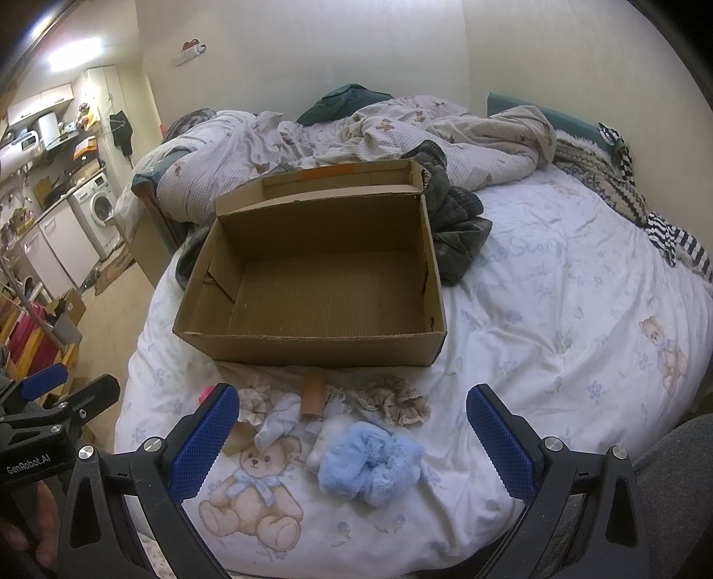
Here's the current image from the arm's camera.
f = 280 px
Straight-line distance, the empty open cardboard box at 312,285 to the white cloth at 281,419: 193 mm.
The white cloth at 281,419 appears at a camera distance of 251 mm.
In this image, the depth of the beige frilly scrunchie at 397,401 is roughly 261 mm.
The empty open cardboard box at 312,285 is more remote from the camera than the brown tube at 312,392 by 106 mm.
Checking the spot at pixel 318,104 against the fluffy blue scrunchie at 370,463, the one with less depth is the fluffy blue scrunchie at 370,463.
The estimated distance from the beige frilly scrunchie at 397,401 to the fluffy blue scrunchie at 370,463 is 76 mm.
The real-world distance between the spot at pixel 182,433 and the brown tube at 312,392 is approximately 210 mm.
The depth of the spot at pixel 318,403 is 265 mm.
